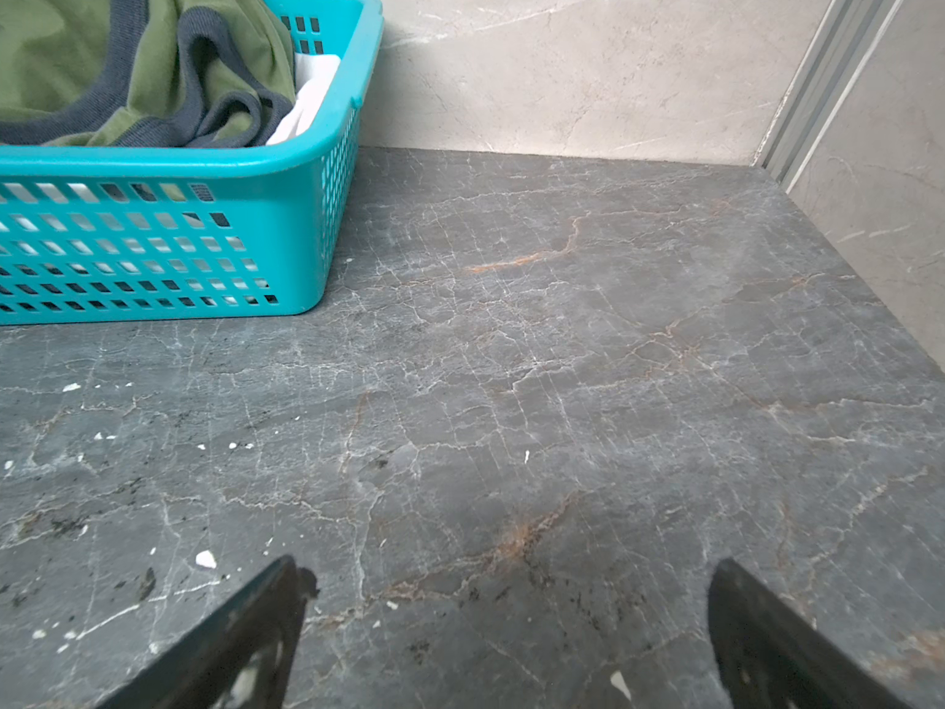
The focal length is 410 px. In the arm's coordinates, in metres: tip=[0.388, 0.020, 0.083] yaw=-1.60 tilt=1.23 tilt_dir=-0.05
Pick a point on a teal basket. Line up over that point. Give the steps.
Teal basket: at (92, 231)
Going straight down, the gripper lands at: (489, 644)
Gap right in the picture ≈ -0.176 m
Gap up in the picture ≈ 0.126 m
Picture right, in the arm's axes = (cos(yaw), sin(yaw)) = (cos(-1.60), sin(-1.60)) = (-0.029, -1.000)
Picture up, in the arm's axes = (-sin(yaw), cos(yaw)) = (1.000, -0.029)
Move = gap right × picture right + gap up × picture up = -0.176 × (-0.029, -1.000) + 0.126 × (1.000, -0.029) = (0.131, 0.172) m
New position = tip + move = (0.388, 0.020) + (0.131, 0.172) = (0.519, 0.192) m
Distance to move = √(0.131² + 0.172²) = 0.216 m
Lined up before the move (within 0.02 m)? 0.216 ≥ 0.02, so no
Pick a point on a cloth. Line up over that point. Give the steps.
Cloth: at (80, 58)
Going straight down, the gripper lands at: (489, 644)
Gap right in the picture ≈ -0.245 m
Gap up in the picture ≈ 0.247 m
Picture right, in the arm's axes = (cos(yaw), sin(yaw)) = (cos(-1.60), sin(-1.60)) = (-0.029, -1.000)
Picture up, in the arm's axes = (-sin(yaw), cos(yaw)) = (1.000, -0.029)
Move = gap right × picture right + gap up × picture up = -0.245 × (-0.029, -1.000) + 0.247 × (1.000, -0.029) = (0.254, 0.238) m
New position = tip + move = (0.388, 0.020) + (0.254, 0.238) = (0.642, 0.258) m
Distance to move = √(0.254² + 0.238²) = 0.348 m
Lined up before the move (within 0.02 m)? 0.348 ≥ 0.02, so no
